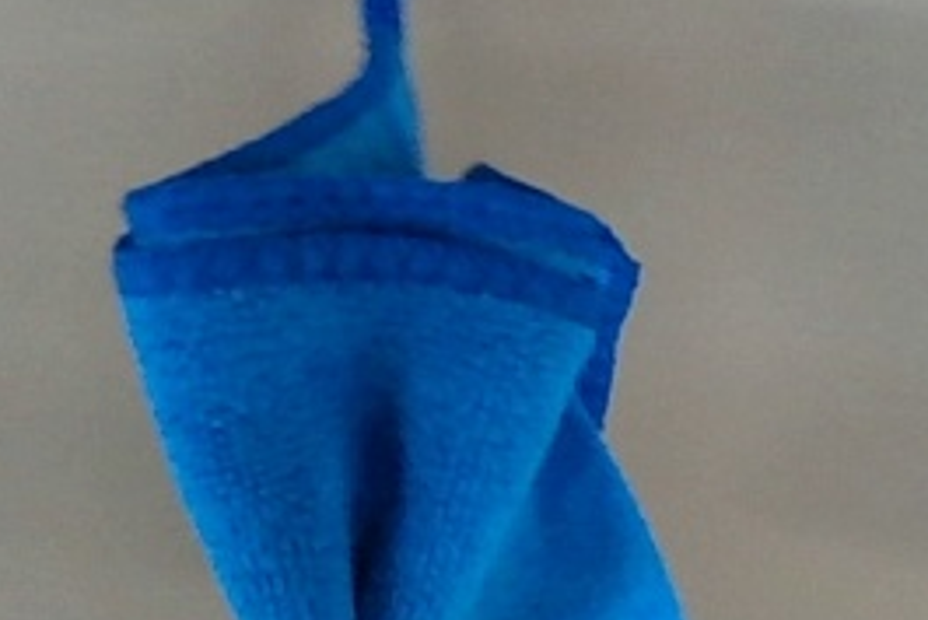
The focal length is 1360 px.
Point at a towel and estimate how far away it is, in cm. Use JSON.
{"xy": [369, 338], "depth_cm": 14.8}
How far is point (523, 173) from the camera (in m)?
0.370
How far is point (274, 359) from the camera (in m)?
0.147
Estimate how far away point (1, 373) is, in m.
0.433
